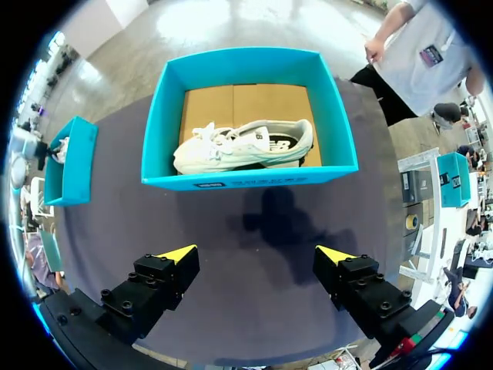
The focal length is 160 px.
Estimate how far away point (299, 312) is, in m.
0.341
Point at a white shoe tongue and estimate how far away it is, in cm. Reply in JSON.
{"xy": [257, 138], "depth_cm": 27.8}
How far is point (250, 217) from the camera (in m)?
0.362
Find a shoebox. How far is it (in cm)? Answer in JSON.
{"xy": [232, 88], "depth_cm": 38.4}
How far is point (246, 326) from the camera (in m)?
0.332
